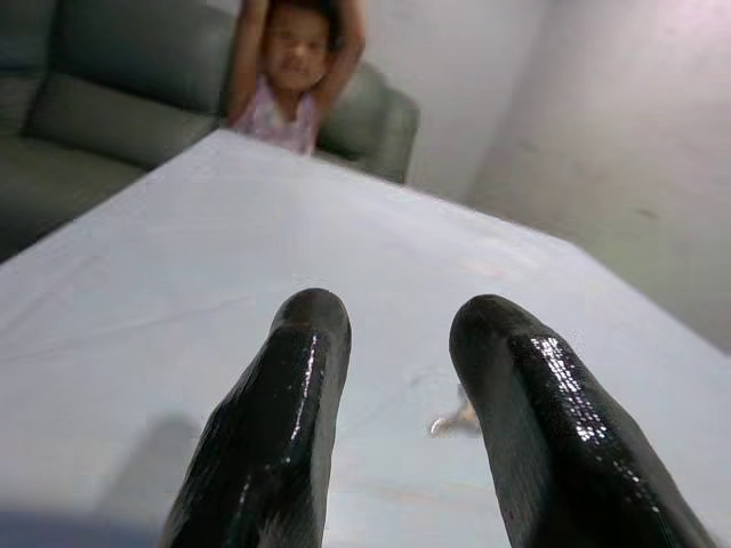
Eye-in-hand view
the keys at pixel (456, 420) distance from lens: 10 inches
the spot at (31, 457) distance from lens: 6 inches
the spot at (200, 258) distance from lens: 13 inches
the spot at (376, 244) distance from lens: 20 inches
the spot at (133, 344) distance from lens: 9 inches
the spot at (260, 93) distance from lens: 37 inches
